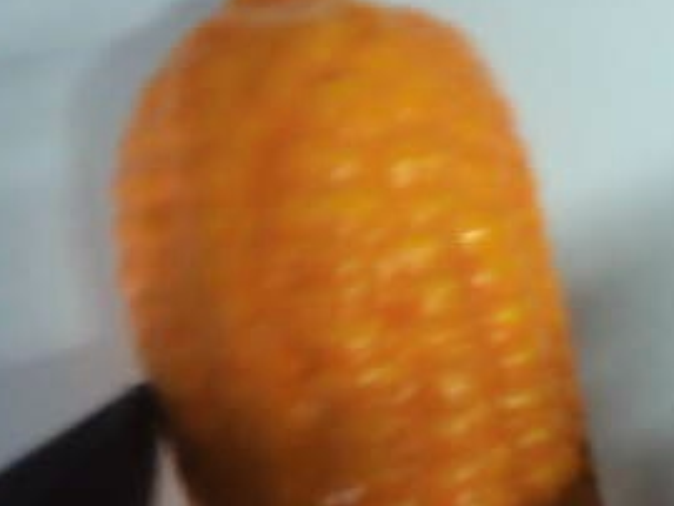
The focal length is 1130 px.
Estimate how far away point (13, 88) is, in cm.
16.5
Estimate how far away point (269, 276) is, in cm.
11.8
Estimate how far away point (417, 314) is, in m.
0.120
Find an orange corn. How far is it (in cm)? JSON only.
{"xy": [342, 286], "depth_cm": 11.8}
